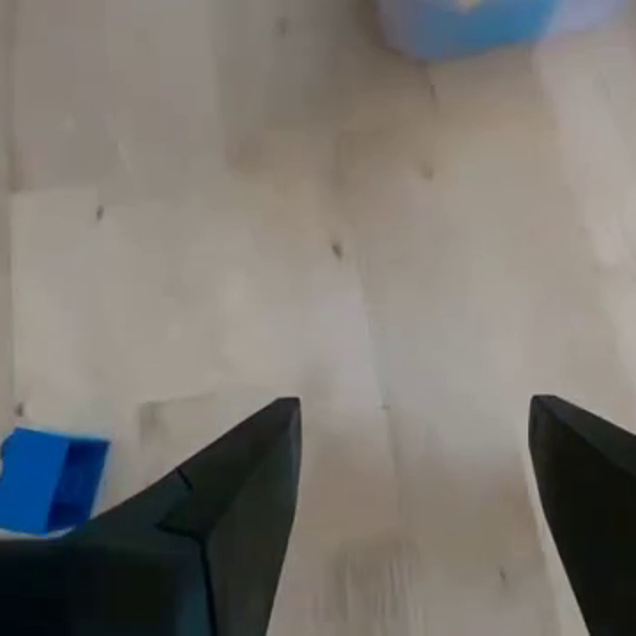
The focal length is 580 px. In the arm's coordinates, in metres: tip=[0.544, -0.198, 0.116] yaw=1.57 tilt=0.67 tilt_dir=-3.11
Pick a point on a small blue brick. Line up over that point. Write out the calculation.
Small blue brick: pixel (46, 481)
Where the gripper would land: (397, 459)
Offset right in the picture ~ -0.114 m
Offset up in the picture ~ -0.009 m
Picture right, in the arm's axes = (cos(yaw), sin(yaw)) = (cos(1.57), sin(1.57)) = (0.001, 1.000)
Picture up, in the arm's axes = (-sin(yaw), cos(yaw)) = (-1.000, 0.001)
Move = offset right * picture right + offset up * picture up = -0.114 * (0.001, 1.000) + (-0.009) * (-1.000, 0.001) = (0.009, -0.114) m
New position = tip + move = (0.544, -0.198) + (0.009, -0.114) = (0.553, -0.312) m
Length of the move = sqrt(0.009**2 + (-0.114)**2) = 0.114 m
Lined up already (within 0.02 m)? 0.114 >= 0.02, so no
